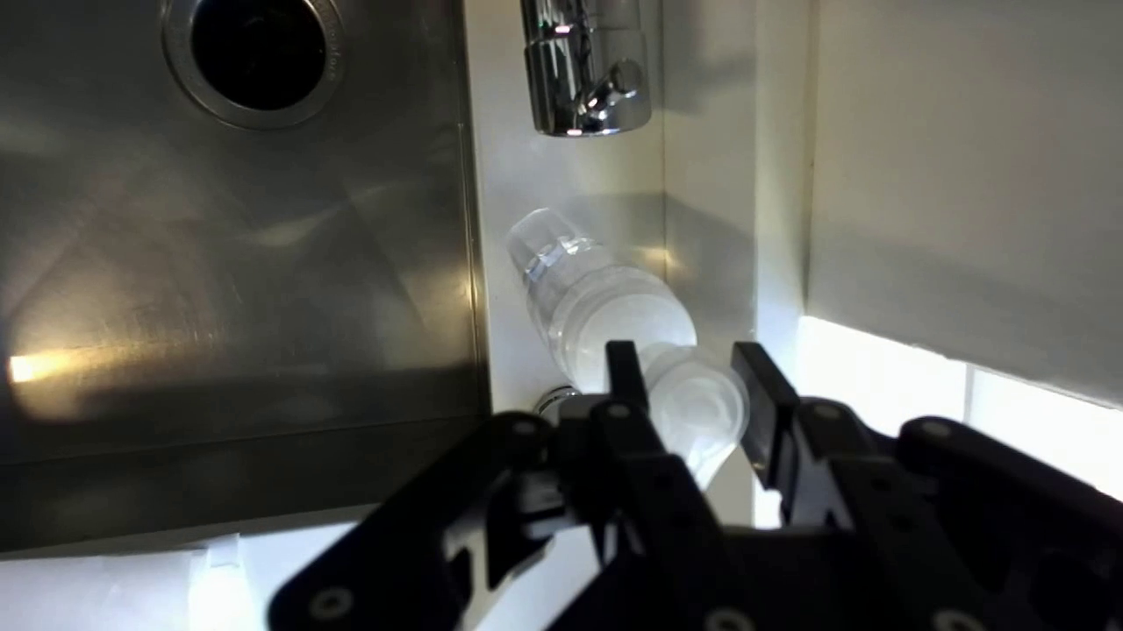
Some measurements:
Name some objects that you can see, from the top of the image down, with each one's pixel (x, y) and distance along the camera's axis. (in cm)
- chrome faucet: [585, 60], 24.4 cm
- stainless steel sink: [238, 271], 46.4 cm

